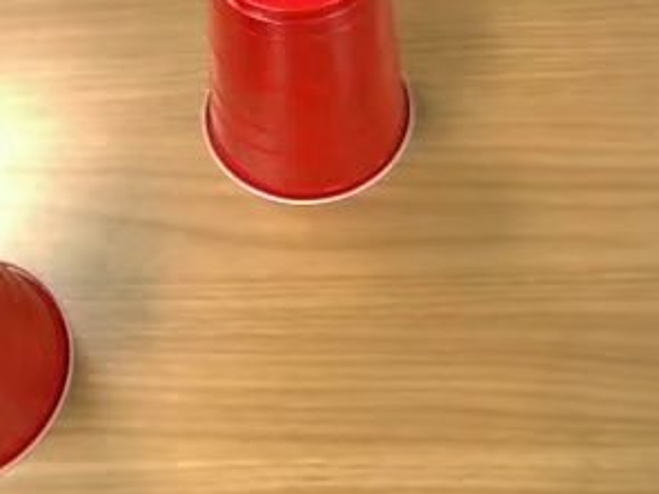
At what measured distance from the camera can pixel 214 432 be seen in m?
0.35

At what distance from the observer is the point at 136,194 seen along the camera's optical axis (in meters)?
0.39

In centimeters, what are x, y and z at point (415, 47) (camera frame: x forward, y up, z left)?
(41.6, 9.7, -4.2)

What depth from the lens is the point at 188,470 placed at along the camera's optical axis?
1.125 feet

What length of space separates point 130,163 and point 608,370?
0.741ft

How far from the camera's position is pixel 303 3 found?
11.42 inches

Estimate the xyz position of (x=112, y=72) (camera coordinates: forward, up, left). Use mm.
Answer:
(415, 86, 106)

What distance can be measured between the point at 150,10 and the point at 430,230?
18.3 centimetres

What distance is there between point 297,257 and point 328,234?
17 mm

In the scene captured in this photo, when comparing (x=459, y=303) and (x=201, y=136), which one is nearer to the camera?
(x=459, y=303)

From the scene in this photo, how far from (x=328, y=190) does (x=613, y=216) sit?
125mm

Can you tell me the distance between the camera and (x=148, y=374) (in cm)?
35.8

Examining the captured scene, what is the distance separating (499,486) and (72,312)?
0.19m

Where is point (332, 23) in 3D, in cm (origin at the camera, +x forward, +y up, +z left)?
(29.7, 7.8, -0.1)

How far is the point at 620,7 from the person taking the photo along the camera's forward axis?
42.2cm

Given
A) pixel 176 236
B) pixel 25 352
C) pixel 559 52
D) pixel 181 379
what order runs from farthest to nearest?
pixel 559 52 → pixel 176 236 → pixel 181 379 → pixel 25 352

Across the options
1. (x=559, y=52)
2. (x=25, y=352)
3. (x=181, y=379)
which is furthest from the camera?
(x=559, y=52)

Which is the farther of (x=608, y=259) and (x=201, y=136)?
(x=201, y=136)

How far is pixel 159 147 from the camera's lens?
398 mm

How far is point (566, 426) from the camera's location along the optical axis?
34.6 centimetres

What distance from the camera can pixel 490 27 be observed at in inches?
16.51

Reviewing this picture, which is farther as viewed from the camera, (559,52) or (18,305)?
(559,52)

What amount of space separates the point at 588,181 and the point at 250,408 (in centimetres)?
17.8
